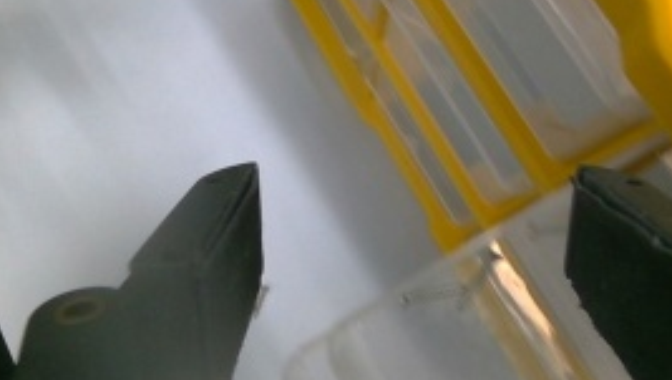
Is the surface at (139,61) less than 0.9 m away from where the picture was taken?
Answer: Yes.
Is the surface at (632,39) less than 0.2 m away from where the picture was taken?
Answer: Yes.
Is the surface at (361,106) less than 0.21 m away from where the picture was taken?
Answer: No.
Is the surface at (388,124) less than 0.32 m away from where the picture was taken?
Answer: No.
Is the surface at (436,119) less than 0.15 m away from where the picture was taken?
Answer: No.
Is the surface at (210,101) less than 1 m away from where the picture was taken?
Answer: Yes.
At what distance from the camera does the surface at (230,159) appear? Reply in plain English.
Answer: It's 0.427 m away.
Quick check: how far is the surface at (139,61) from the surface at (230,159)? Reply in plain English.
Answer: Looks like 0.111 m.
